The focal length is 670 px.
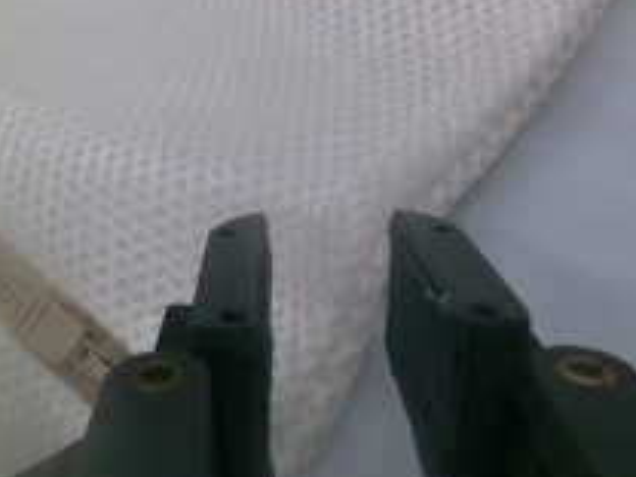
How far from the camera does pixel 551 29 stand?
5.98 inches

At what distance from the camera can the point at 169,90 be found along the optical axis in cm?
16.9

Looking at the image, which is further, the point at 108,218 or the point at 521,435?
the point at 108,218

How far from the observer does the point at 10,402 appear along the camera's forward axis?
0.122m

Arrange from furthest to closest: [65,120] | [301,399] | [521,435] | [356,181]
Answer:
[65,120] > [356,181] > [301,399] > [521,435]

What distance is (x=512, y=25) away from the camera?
0.156m

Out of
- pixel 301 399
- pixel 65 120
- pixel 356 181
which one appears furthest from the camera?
pixel 65 120

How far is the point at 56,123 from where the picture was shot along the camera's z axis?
165 mm

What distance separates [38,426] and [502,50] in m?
0.124

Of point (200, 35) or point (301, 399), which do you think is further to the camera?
point (200, 35)

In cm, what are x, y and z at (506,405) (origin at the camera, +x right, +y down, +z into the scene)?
(2.1, 1.8, 7.5)

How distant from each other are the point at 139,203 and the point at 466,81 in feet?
0.245

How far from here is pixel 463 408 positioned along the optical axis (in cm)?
7.5

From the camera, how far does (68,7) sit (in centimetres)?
20.2

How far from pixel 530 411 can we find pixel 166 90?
130 mm

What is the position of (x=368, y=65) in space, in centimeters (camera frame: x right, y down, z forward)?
(1.2, -4.1, 16.0)

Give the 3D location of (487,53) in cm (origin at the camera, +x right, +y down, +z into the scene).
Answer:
(3.8, -4.1, 15.1)

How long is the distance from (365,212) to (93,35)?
0.378 feet

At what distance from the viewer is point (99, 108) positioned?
16.8cm

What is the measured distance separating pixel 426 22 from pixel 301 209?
0.066 m

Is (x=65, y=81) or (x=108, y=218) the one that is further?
(x=65, y=81)

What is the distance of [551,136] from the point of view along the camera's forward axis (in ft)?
0.537

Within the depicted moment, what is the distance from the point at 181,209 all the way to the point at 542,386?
8.6cm
